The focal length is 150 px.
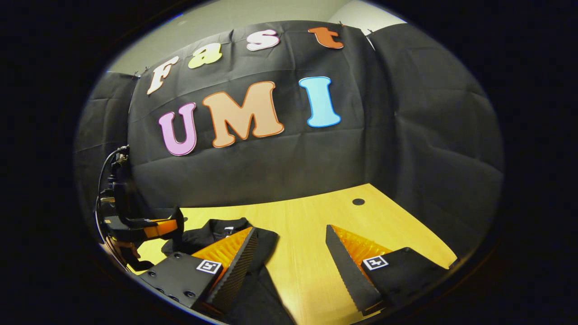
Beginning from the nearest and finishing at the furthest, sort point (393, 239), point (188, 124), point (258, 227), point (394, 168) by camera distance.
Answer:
point (393, 239), point (258, 227), point (188, 124), point (394, 168)

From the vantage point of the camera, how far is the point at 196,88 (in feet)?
1.821

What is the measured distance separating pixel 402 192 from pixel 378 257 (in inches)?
39.10

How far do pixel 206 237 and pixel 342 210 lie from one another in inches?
21.95

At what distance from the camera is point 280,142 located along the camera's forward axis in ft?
2.203

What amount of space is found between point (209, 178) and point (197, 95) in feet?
1.717

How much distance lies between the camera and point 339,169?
0.720m

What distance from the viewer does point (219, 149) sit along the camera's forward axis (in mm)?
671

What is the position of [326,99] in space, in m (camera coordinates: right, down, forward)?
(0.197, -0.420, 0.606)

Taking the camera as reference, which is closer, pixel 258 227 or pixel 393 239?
pixel 393 239

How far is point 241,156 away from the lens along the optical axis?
68.6 cm

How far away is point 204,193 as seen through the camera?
0.742 m

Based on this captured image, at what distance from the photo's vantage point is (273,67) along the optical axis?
545mm

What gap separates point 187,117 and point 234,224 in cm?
65.6

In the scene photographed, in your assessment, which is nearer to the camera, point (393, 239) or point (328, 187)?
point (393, 239)

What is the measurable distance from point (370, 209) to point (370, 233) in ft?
0.503

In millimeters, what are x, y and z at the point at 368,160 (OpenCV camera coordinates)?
(448, -99, 716)

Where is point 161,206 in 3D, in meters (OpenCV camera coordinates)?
(-0.883, 0.240, 0.763)

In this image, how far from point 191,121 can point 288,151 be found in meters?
0.549

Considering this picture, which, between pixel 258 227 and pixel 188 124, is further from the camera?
pixel 188 124

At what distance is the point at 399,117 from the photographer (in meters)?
0.638

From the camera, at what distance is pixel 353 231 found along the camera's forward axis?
421 mm

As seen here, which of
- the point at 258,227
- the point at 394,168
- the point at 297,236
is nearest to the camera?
the point at 297,236
